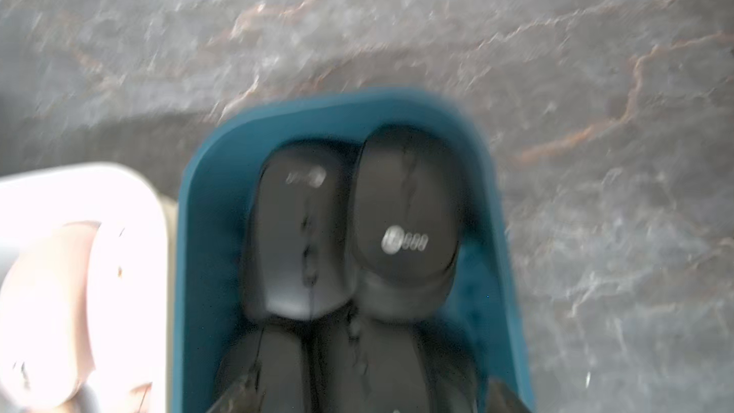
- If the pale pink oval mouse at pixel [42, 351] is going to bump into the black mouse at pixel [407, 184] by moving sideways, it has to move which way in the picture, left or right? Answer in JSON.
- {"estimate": "right"}
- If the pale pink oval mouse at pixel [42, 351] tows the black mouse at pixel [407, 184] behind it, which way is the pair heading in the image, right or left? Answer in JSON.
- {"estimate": "left"}
